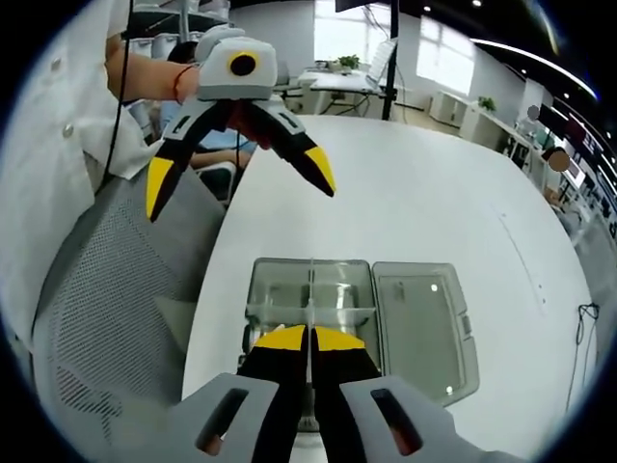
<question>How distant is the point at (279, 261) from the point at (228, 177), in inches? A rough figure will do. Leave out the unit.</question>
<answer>27</answer>
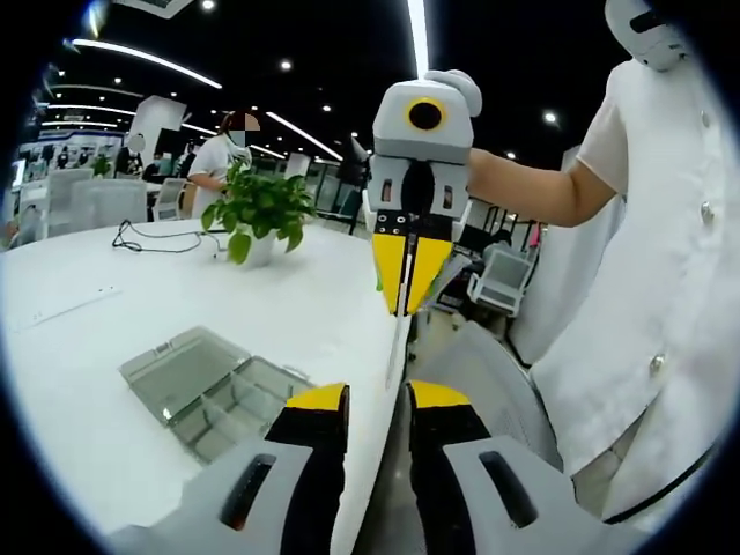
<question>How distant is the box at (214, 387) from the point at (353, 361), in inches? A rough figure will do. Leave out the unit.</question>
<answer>10</answer>
